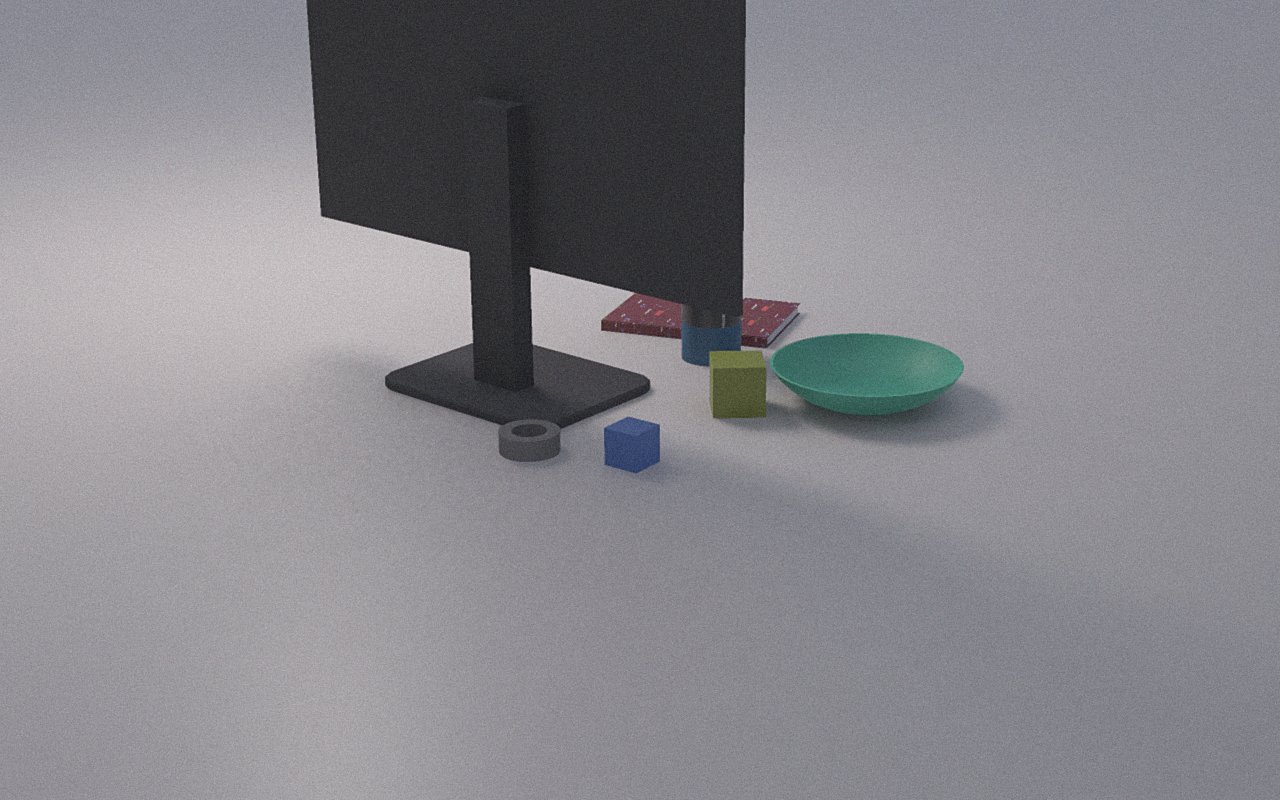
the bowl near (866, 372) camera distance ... 6.2 feet.
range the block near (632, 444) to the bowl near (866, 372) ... 1.1 feet.
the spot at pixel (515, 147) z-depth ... 5.8 feet.
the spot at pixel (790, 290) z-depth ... 7.1 feet.
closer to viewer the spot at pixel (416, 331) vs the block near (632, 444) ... The block near (632, 444).
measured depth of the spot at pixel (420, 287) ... 7.2 feet.
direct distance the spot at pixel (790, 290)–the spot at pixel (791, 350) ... 1.0 feet.
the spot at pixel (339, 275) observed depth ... 7.3 feet.
